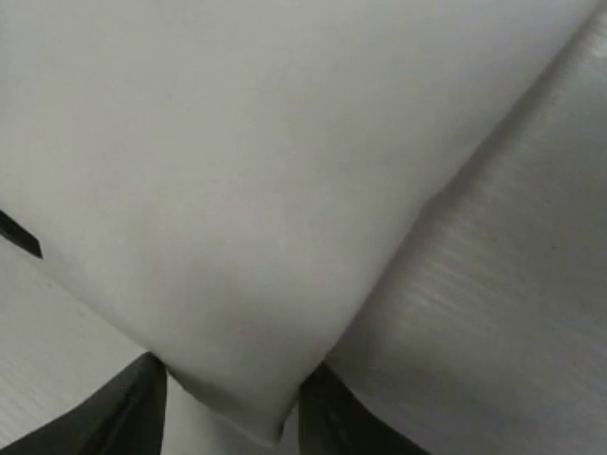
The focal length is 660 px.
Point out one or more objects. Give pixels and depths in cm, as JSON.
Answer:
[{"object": "t-shirt", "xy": [225, 104], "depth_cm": 13.9}]

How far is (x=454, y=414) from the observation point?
0.135m

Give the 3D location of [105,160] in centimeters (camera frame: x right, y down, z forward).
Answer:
(-4.7, -1.6, 15.5)

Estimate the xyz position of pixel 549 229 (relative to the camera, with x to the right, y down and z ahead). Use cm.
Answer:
(4.4, 0.1, 12.1)

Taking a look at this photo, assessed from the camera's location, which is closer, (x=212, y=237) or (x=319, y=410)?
(x=319, y=410)

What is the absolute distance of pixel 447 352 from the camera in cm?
13.3

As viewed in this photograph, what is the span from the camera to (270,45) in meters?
0.132

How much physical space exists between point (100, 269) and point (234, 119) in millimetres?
54

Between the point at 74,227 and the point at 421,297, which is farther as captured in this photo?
the point at 74,227

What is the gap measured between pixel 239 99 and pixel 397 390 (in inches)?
2.75

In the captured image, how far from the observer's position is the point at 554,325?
0.124 m

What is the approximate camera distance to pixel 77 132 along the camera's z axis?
0.157 metres

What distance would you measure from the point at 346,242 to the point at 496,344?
0.116ft

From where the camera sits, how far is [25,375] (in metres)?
0.185

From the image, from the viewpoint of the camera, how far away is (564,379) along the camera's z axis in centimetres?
12.5

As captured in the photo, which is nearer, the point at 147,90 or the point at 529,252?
the point at 529,252

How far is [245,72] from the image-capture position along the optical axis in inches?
5.34

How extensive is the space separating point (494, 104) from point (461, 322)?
0.138 feet
